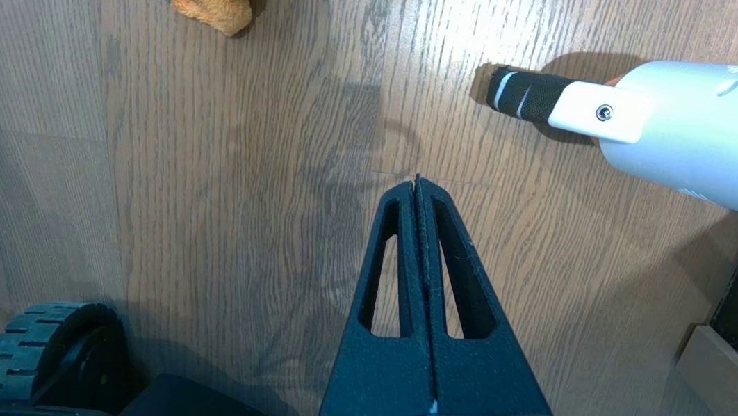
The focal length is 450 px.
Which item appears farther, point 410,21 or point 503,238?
point 503,238

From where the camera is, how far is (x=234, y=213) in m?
0.443

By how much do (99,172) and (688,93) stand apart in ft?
1.586

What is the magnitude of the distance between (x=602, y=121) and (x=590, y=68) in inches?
5.29

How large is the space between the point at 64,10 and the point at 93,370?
33.4 centimetres

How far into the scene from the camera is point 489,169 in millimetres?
415

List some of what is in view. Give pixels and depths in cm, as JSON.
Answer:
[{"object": "base wheel", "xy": [43, 350], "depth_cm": 38.5}]

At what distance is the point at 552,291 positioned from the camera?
0.460m

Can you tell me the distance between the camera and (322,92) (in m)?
0.397

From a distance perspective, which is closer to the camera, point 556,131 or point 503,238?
point 556,131

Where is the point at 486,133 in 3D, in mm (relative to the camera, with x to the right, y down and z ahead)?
(104, -68, 403)

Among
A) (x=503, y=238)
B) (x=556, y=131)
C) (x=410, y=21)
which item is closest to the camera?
(x=410, y=21)

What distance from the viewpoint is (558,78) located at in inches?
11.76

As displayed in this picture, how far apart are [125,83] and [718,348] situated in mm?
630

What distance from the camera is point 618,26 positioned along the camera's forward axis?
0.370 meters

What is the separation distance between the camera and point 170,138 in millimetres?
419

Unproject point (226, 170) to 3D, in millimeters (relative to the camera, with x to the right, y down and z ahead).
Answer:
(-138, -37, 427)

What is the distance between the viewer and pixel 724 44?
372 millimetres
